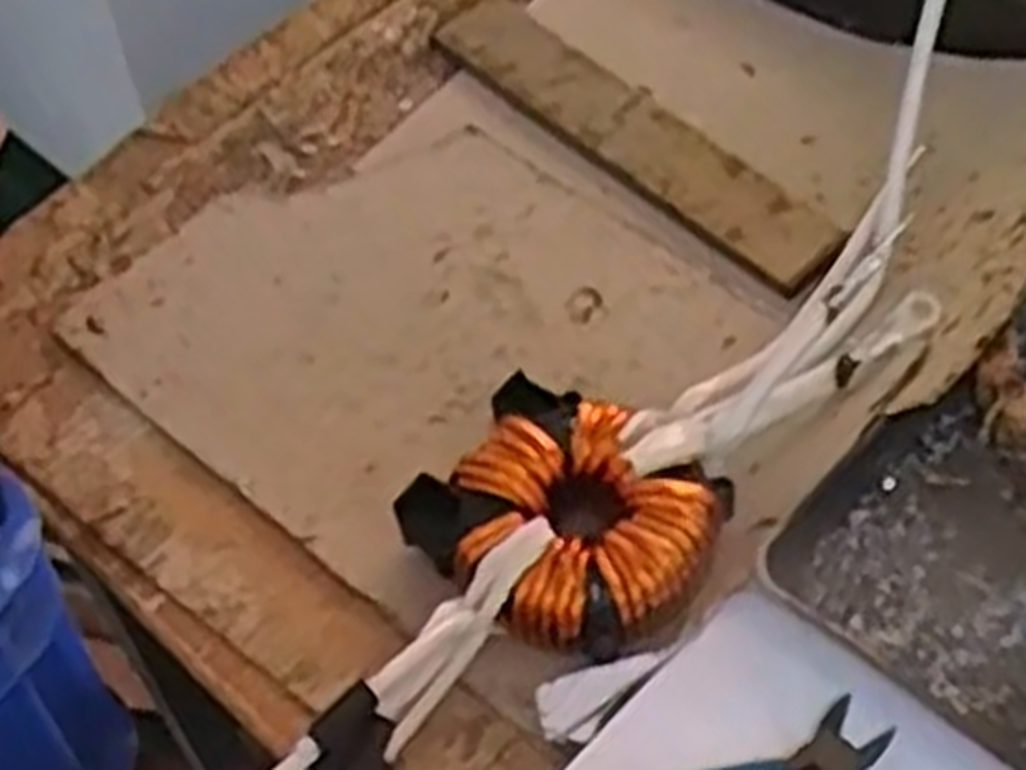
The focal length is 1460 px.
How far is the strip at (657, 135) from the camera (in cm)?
85.2
